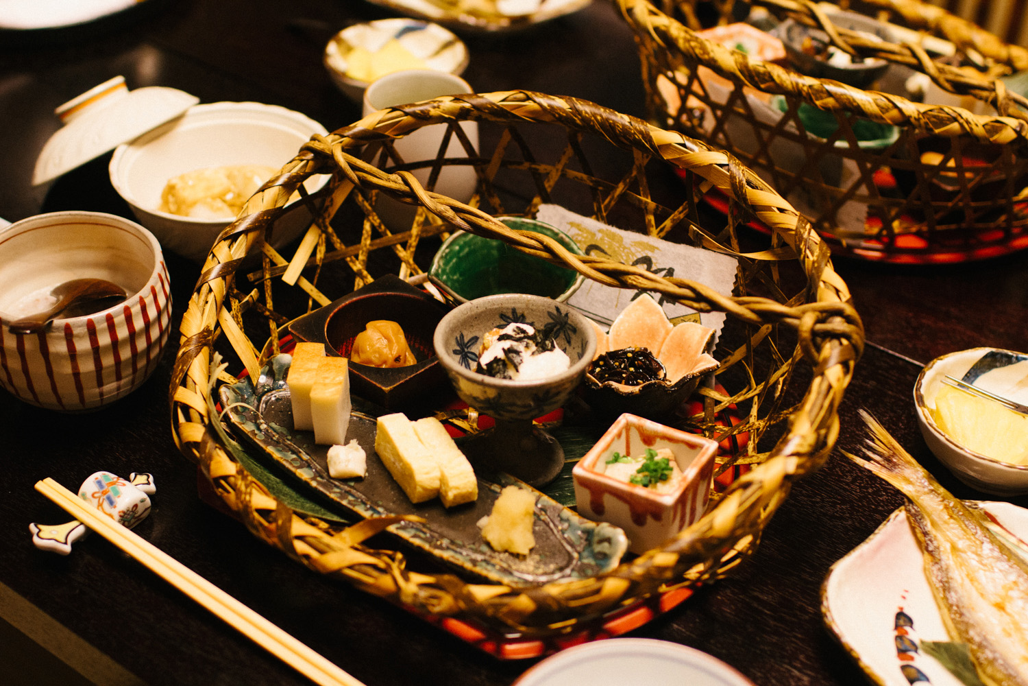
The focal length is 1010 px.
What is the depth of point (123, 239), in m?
0.475
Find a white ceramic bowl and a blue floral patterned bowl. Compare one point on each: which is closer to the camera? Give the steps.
White ceramic bowl: pixel (207, 151), depth ≈ 60.8 cm
Blue floral patterned bowl: pixel (513, 394), depth ≈ 40.1 cm
Compare the depths: 40.1 < 60.8
Closer to the camera: blue floral patterned bowl
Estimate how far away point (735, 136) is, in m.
0.603
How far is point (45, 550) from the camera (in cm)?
41.1
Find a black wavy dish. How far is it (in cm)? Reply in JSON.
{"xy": [386, 497], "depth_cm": 41.4}
